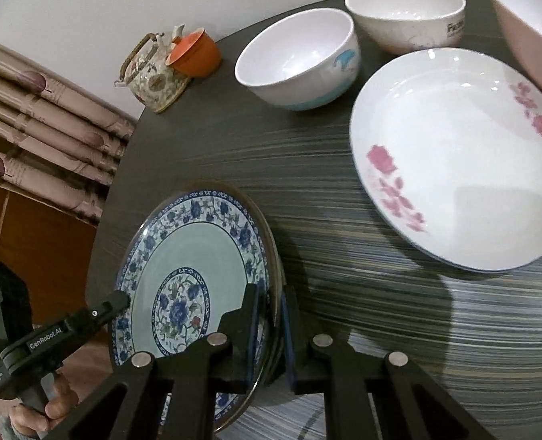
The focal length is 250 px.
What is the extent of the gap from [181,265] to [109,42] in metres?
0.588

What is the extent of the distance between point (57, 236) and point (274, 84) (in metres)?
0.742

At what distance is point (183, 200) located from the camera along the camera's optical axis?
0.195m

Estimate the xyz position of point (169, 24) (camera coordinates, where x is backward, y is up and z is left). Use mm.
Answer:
(-333, 383, 196)

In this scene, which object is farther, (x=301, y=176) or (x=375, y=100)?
(x=301, y=176)

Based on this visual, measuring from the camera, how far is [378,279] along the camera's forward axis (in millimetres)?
135

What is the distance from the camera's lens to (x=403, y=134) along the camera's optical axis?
0.463 ft

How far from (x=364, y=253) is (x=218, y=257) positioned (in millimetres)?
99

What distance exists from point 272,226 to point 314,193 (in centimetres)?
4.0

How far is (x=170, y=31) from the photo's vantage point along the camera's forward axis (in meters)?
0.312

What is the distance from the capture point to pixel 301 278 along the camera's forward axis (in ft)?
0.533

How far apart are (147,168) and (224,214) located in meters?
0.247

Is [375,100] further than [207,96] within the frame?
No

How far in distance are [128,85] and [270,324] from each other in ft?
1.451

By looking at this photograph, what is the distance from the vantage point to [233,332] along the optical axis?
8.5cm

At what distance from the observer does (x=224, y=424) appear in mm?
100

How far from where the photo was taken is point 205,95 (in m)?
0.307

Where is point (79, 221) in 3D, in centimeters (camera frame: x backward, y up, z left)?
(-60.7, -0.3, 61.0)

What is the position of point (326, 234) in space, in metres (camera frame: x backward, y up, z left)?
(-0.161, -0.010, -0.037)

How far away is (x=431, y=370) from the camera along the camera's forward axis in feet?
0.325

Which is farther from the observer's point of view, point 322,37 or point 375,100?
point 322,37

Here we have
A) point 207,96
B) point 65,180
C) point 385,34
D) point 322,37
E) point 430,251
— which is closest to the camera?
point 430,251

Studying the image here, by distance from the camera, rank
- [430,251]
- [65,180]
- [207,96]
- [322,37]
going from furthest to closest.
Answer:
[65,180] → [207,96] → [322,37] → [430,251]
